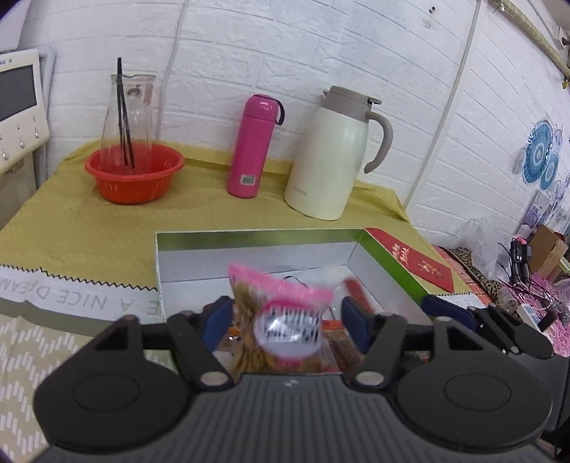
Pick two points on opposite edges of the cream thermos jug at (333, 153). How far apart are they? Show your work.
True size ≈ 14.9 cm
Opposite edges: (301, 137), (370, 171)
Apparent size = √((370 − 301)² + (171 − 137)²) = 77 px
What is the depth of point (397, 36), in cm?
44.5
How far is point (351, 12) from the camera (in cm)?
40.0
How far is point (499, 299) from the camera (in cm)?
63.6
